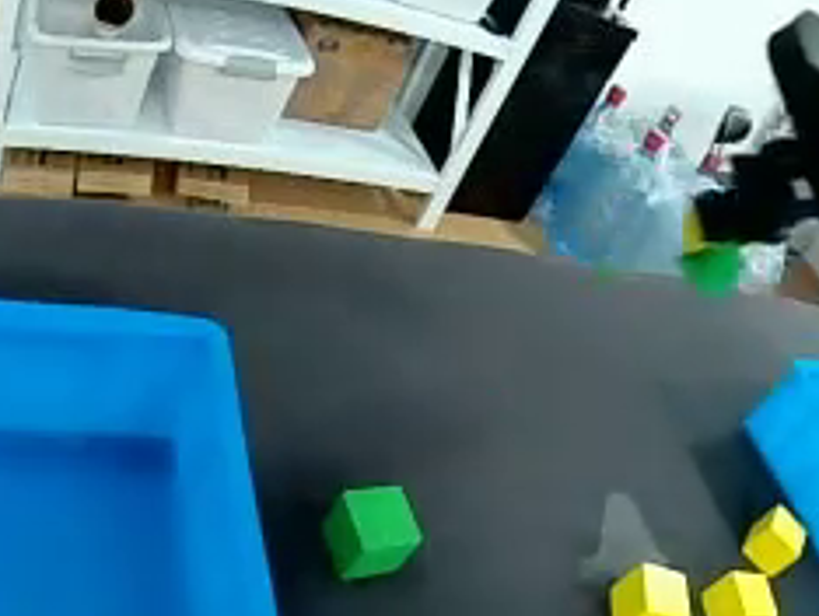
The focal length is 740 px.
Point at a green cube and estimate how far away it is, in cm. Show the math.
Pixel: (372, 533)
Endpoints: (326, 544), (414, 518)
Span in the image = √((414 − 326)² + (544 − 518)²) = 92 px
Physical span ≈ 4.0 cm
Depth = focal length × physical span ÷ span in the image = 740 × 4.0 ÷ 92 = 32.2 cm
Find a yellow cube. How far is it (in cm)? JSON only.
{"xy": [652, 593], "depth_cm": 34.5}
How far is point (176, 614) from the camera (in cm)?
27.7
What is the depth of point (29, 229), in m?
0.39
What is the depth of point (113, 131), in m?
1.45
